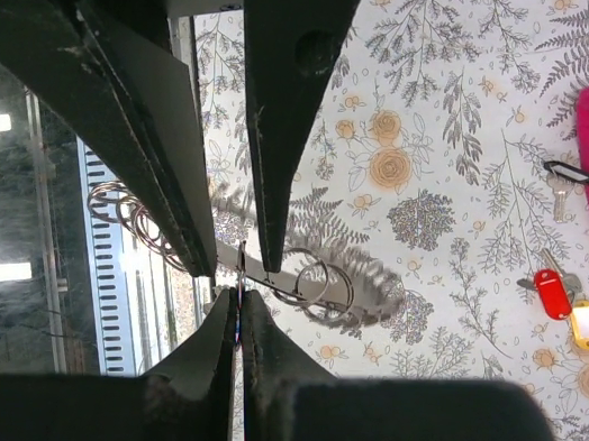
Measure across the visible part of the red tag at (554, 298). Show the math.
Physical span ≈ 4.9 cm
Edges: (543, 269), (563, 319)
Apparent span = √((563 - 543)² + (319 - 269)²) = 54 px
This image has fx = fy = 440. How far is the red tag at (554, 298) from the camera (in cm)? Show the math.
Distance from the camera = focal length × physical span / apparent span = 440 × 4.9 / 54 = 39.9 cm
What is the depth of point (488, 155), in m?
0.415
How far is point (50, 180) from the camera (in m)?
0.466
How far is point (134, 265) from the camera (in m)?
0.463
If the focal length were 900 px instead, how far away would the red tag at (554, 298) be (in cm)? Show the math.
Distance from the camera = focal length × physical span / apparent span = 900 × 4.9 / 54 = 81.7 cm
